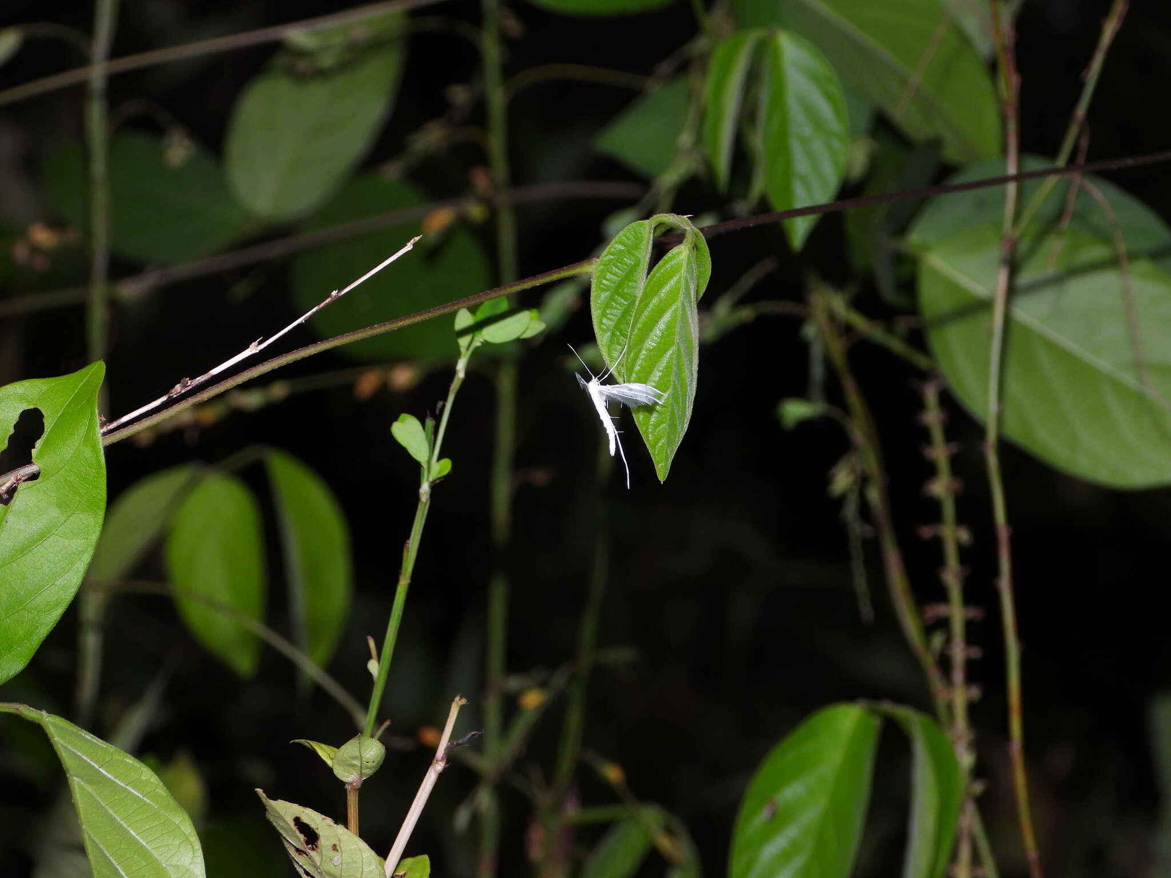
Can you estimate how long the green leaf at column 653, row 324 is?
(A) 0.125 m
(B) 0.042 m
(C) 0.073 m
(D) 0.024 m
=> B
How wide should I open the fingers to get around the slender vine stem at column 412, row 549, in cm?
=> 0.2 cm.
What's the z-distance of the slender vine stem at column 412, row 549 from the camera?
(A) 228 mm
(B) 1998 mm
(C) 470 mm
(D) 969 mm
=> A
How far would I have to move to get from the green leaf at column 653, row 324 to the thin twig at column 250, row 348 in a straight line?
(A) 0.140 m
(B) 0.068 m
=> B
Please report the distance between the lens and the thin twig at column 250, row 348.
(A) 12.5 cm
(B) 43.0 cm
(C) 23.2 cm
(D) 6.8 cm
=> C
